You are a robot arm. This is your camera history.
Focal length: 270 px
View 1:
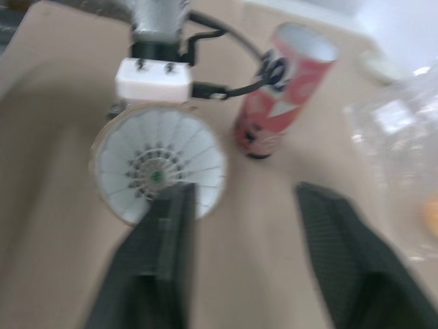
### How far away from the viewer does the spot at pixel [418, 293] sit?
0.058 m.

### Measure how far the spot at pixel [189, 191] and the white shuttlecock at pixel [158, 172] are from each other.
0.078 m.

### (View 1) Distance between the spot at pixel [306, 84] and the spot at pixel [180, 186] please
0.207 m.

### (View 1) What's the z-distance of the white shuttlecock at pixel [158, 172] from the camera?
0.157 m.

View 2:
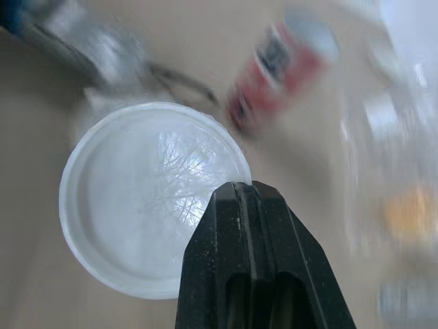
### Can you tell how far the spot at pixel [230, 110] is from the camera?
0.345 m.

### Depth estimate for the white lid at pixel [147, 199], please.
0.113 m.

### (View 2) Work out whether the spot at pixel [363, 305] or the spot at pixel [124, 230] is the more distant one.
The spot at pixel [363, 305].

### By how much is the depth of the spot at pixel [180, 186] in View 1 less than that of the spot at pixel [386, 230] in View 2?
0.307 m.

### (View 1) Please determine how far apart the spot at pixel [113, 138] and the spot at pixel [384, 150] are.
0.422 m.

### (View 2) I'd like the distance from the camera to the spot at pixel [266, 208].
0.071 m.

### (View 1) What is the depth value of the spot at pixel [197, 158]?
0.153 m.

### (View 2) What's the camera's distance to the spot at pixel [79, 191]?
0.103 m.

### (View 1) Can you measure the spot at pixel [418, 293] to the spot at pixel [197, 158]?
0.114 m.

